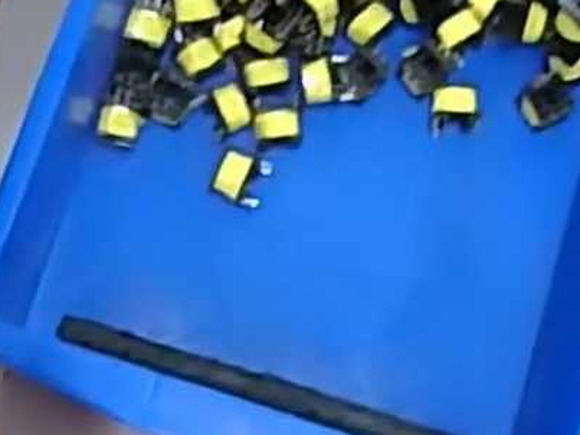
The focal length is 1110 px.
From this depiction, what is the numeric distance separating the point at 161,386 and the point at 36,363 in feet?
0.144

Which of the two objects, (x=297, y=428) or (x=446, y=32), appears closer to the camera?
(x=297, y=428)

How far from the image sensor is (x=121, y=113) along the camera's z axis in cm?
46.9

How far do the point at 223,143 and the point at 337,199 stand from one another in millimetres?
56

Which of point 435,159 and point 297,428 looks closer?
point 297,428

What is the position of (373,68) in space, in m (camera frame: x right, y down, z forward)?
(0.037, -0.066, 0.490)

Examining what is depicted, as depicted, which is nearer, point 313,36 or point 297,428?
point 297,428

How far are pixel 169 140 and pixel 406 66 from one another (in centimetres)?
11.1

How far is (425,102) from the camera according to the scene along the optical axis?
0.500m

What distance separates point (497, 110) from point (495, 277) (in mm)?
75

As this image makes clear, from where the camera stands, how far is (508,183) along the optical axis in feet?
1.627

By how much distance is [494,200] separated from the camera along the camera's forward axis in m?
0.495

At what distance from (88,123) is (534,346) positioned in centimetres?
21.3

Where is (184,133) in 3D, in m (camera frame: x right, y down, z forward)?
(-0.046, -0.037, 0.483)

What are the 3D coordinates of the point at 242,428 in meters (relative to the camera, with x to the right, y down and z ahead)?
(-0.017, 0.073, 0.386)

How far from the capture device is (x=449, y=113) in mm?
491

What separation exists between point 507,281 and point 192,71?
165 mm

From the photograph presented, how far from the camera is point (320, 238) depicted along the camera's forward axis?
49.0 centimetres

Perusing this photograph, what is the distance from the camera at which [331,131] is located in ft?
1.632

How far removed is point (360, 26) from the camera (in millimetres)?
495

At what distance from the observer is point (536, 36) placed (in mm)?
499
